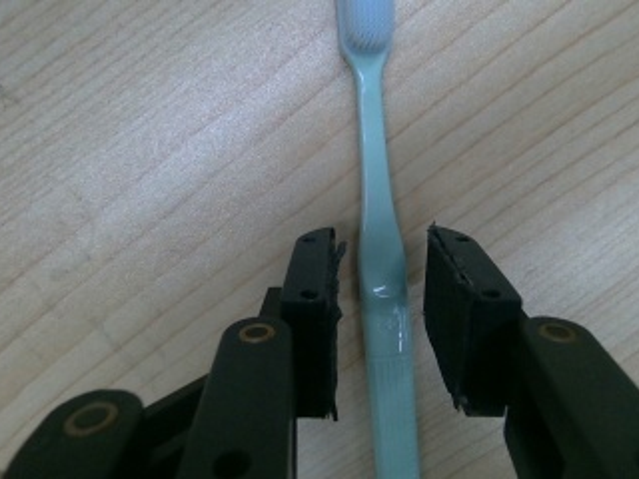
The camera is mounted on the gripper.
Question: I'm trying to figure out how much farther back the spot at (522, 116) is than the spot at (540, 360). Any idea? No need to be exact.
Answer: 5 cm

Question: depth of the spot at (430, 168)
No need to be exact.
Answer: 11 cm

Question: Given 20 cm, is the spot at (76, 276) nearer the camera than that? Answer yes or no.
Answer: Yes

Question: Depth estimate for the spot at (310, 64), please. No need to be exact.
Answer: 11 cm

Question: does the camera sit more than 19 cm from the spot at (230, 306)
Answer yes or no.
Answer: No

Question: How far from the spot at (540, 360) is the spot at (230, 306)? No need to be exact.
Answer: 8 cm

